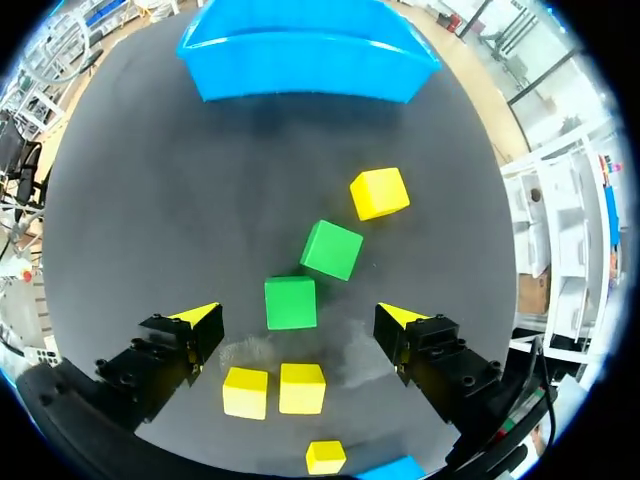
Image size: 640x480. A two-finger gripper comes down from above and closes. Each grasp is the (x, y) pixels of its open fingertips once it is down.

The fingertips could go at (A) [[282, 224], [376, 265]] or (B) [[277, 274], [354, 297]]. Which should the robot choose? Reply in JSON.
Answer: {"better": "A", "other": "slips"}

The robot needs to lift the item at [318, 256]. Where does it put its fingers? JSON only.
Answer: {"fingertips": [[293, 239], [362, 264]]}

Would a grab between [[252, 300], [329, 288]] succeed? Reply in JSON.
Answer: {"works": true}

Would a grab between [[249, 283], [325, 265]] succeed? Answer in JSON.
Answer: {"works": false, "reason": "blocked"}

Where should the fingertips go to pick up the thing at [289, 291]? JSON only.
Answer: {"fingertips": [[253, 299], [329, 296]]}

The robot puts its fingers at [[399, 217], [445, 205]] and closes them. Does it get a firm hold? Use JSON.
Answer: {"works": false, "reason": "finger_hits_object"}

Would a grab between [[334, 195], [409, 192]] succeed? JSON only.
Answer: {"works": true}

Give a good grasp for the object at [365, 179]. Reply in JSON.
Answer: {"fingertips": [[361, 166], [387, 228]]}

